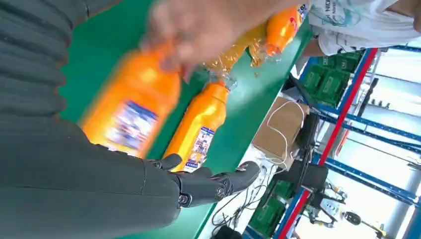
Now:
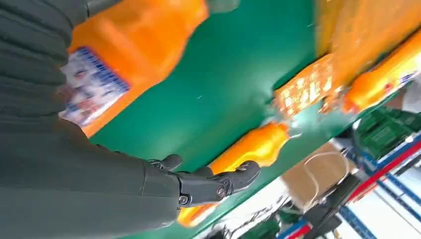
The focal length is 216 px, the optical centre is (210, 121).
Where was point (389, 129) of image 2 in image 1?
[332, 78]
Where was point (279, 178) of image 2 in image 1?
[251, 145]
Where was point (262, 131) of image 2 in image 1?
[204, 94]
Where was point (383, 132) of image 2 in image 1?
[328, 82]
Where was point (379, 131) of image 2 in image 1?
[325, 83]
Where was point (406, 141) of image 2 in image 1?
[349, 84]
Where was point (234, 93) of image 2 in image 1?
hidden
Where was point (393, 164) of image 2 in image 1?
[347, 105]
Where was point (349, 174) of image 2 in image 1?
[306, 114]
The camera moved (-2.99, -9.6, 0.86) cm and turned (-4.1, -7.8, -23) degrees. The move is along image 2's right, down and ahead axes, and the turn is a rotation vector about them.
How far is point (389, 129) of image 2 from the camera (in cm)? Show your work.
Same point in image 1: (332, 78)
Lens distortion: small
Without the rotation = (332, 78) rotated by (4.1, 7.8, 23) degrees = (386, 120)
Disparity in y = 120 − 129 = -9 px, too small to triangulate
Estimated depth ≈ 233.8 cm
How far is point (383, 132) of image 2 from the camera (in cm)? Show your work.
Same point in image 1: (328, 82)
Lens distortion: small
Without the rotation = (328, 82) rotated by (4.1, 7.8, 23) degrees = (380, 123)
Disparity in y = 123 − 132 = -9 px, too small to triangulate
Estimated depth ≈ 235.5 cm
